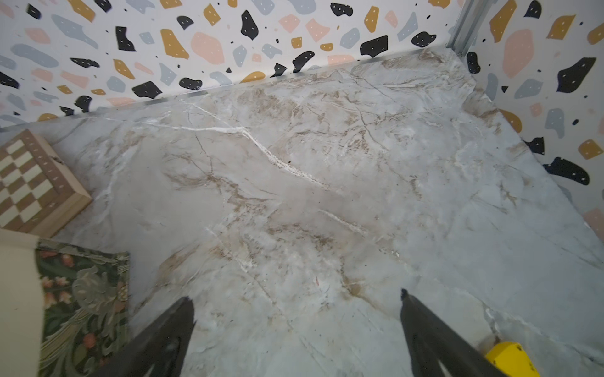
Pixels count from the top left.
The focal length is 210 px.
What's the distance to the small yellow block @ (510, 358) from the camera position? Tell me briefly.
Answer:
Roughly 17.7 cm.
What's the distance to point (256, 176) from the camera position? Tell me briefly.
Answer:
Roughly 32.5 cm.
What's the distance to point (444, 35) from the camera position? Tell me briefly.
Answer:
Roughly 42.6 cm.
